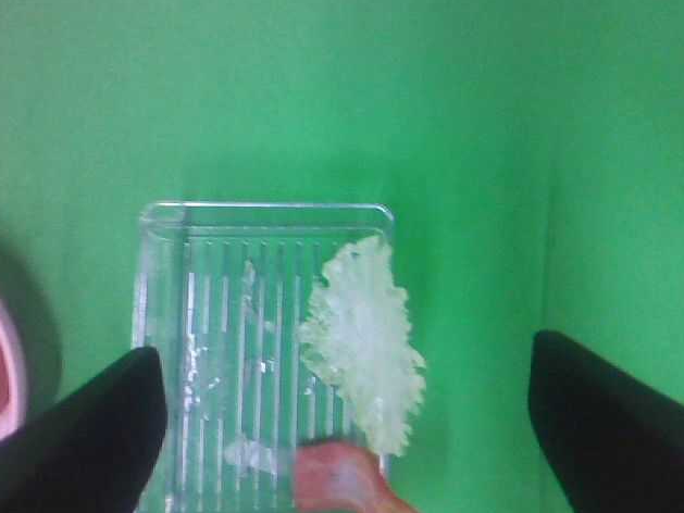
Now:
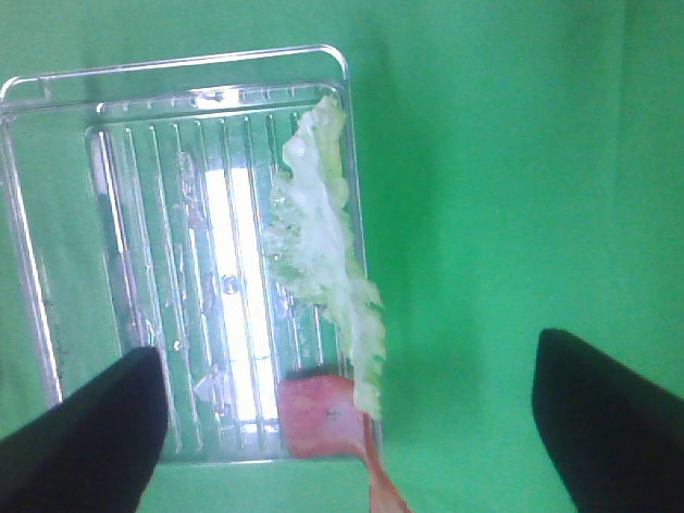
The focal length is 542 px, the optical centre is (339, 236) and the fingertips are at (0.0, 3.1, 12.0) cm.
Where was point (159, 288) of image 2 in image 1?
[209, 366]
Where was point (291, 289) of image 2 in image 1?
[316, 371]
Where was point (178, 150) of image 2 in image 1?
[245, 261]
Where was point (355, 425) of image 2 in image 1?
[353, 484]
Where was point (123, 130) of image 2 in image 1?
[205, 243]
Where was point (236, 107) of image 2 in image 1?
[293, 233]
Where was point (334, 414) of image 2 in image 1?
[336, 476]
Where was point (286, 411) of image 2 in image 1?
[298, 472]
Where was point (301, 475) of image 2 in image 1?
out of view
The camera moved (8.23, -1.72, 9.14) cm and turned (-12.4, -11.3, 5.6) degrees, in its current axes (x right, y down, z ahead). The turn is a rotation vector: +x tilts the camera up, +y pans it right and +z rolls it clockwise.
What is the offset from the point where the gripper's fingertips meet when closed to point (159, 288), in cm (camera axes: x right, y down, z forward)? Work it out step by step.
Same point in image 1: (209, 366)
Lens distortion: small
Corrected for the turn = (209, 366) rotated by (12.4, 11.3, -5.6) degrees = (328, 251)
Disparity in x = 328 - 159 = 169 px
Pixels from centre = 328 - 339 = -11 px
Depth = (focal length × move right - pixels from centre × move ahead) / disparity = (542 × 8.23 - (-11) × 9.14) / 169 = (4460.66 - (-100.54)) / 169 = 4561.2 / 169 = 27.0 cm
Right of the camera = (x - centre x) × depth / focal length = (159 - 339) × 27.0 / 542 = -9.0 cm
Down from the camera = (y - centre y) × depth / focal length = (288 - 236) × 27.0 / 542 = 2.6 cm
Offset = (right, down, depth) - fingertips = (-9.0, 2.6, 27.0) - (0.0, 3.1, 12.0) = (-9.0, -0.5, 15.0) cm
If I closed now, would that point be between the fingertips? no
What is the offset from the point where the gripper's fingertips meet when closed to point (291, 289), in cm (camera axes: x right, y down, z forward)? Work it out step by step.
Same point in image 1: (316, 371)
Lens distortion: small
Corrected for the turn = (316, 371) rotated by (12.4, 11.3, -5.6) degrees = (430, 248)
Disparity in x = 430 - 291 = 139 px
Pixels from centre = 430 - 339 = 91 px
Depth = (focal length × move right - pixels from centre × move ahead) / disparity = (542 × 8.23 - 91 × 9.14) / 139 = (4460.66 - 831.74) / 139 = 3628.92 / 139 = 26.1 cm
Right of the camera = (x - centre x) × depth / focal length = (291 - 339) × 26.1 / 542 = -2.3 cm
Down from the camera = (y - centre y) × depth / focal length = (289 - 236) × 26.1 / 542 = 2.6 cm
Offset = (right, down, depth) - fingertips = (-2.3, 2.6, 26.1) - (0.0, 3.1, 12.0) = (-2.3, -0.5, 14.1) cm
If I closed now, would that point be between the fingertips? no
